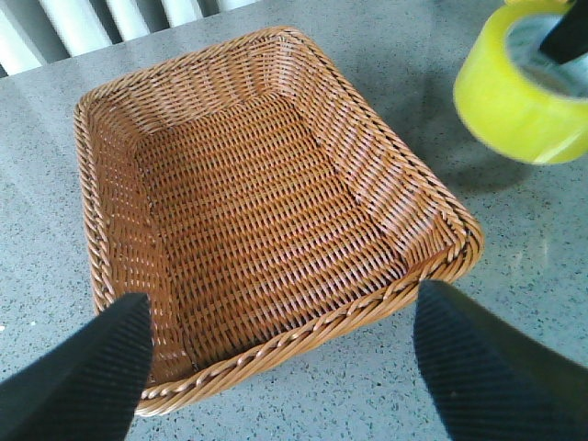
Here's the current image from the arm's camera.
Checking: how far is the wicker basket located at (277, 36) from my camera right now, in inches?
18.5 in
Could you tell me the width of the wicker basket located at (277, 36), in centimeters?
24.0 cm
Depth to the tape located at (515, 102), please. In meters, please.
0.245 m
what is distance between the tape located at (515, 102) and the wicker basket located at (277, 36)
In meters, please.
0.290 m
